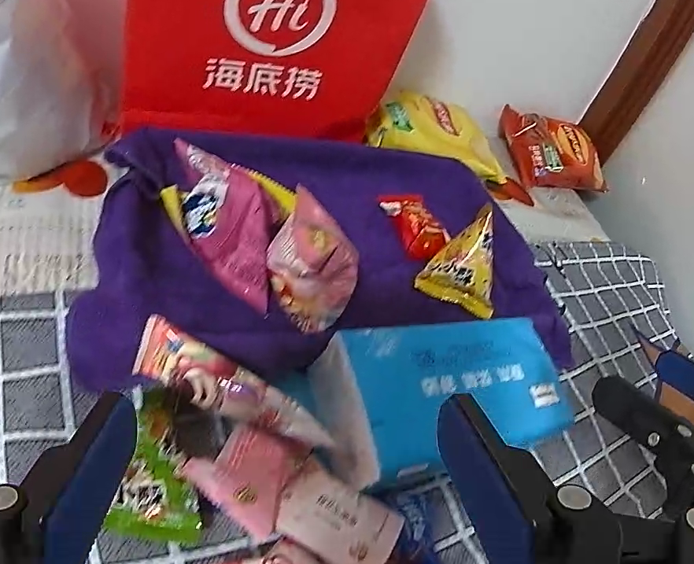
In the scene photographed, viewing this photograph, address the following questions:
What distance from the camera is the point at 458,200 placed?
471mm

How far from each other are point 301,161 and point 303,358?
8.14 inches

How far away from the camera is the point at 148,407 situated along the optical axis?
20.3cm

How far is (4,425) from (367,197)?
13.59 inches

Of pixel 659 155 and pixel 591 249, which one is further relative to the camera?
pixel 659 155

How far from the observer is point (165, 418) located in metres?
0.21

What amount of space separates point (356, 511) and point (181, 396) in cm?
11.0

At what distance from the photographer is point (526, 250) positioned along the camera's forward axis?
419mm

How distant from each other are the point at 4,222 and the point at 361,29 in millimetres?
316

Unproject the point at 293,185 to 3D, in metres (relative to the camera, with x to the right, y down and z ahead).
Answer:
(-0.046, -0.085, 0.416)

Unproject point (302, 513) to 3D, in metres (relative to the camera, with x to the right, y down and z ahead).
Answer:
(-0.020, 0.120, 0.231)

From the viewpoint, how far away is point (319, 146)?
42.4 cm

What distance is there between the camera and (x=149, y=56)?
315mm

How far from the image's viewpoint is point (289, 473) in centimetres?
24.1

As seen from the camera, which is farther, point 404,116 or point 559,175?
point 559,175

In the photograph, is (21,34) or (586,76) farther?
(586,76)

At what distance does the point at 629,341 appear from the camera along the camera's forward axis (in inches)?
18.10
